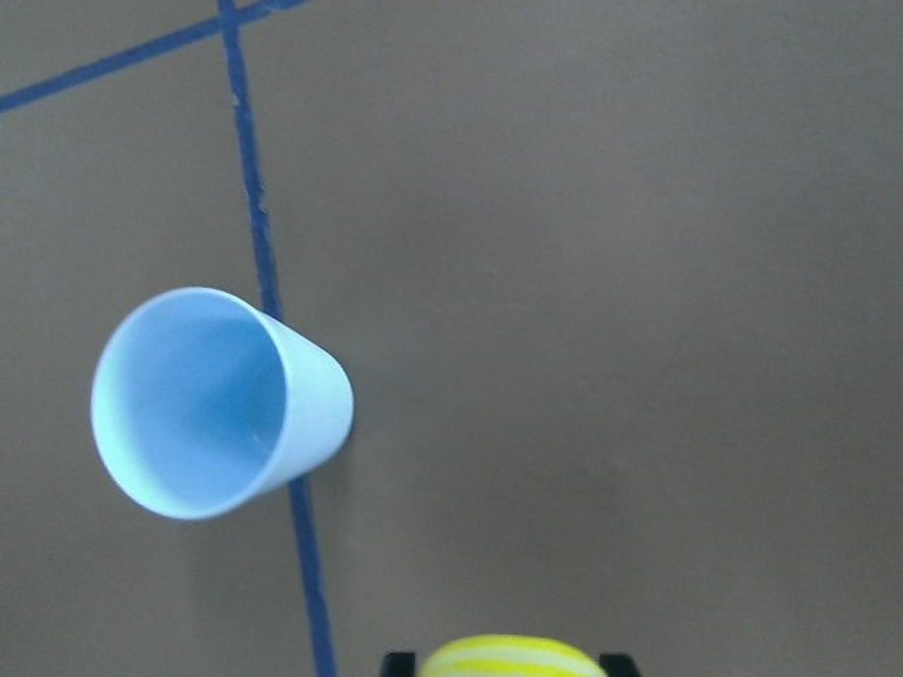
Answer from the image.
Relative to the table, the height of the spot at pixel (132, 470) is 7.8 cm.
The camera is 28.3 cm above the table.
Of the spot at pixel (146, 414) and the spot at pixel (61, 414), the spot at pixel (61, 414) is lower.
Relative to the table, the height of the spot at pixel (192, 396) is 3.8 cm.
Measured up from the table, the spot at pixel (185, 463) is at 5.4 cm.
